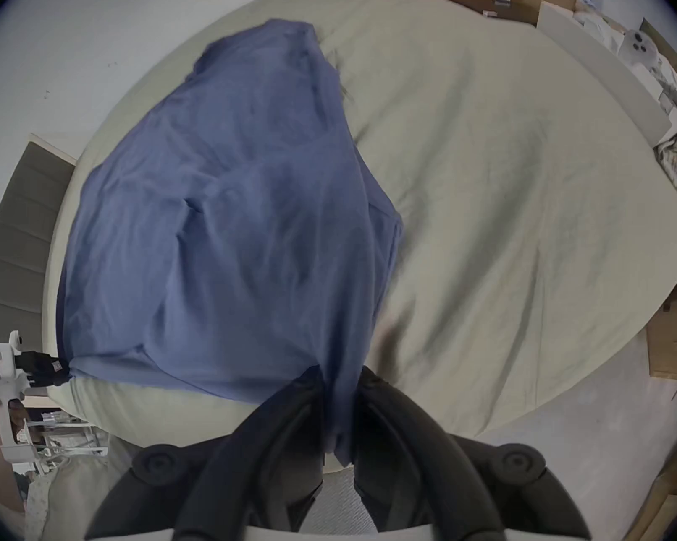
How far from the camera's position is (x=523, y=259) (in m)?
0.117

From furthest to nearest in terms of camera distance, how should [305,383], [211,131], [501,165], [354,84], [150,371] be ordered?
[211,131] → [354,84] → [150,371] → [501,165] → [305,383]

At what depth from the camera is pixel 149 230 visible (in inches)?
7.58

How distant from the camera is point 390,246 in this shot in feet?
0.451

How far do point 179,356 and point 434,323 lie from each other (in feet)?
0.597

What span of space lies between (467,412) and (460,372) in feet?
0.087

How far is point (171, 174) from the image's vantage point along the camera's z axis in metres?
0.203

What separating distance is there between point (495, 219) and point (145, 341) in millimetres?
290

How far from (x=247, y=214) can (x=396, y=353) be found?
5.37 inches

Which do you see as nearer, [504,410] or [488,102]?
[504,410]

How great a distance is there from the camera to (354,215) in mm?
135

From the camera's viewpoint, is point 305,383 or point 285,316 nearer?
point 305,383

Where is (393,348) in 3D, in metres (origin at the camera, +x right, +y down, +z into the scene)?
(0.031, 0.044, 0.128)

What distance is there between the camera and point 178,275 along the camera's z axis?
166 millimetres

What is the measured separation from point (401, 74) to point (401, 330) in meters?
0.225

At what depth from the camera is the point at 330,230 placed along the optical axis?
0.137m

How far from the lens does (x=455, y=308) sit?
12.4cm

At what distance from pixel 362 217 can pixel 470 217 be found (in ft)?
0.225

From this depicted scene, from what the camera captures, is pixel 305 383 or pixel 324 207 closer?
pixel 305 383

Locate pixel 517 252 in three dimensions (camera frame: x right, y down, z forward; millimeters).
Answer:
(109, -11, 119)

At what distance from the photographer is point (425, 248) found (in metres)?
0.136

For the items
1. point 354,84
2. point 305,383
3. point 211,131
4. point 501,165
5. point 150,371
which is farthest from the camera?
point 211,131

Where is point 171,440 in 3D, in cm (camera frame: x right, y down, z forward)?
(-15.6, 16.1, 14.9)
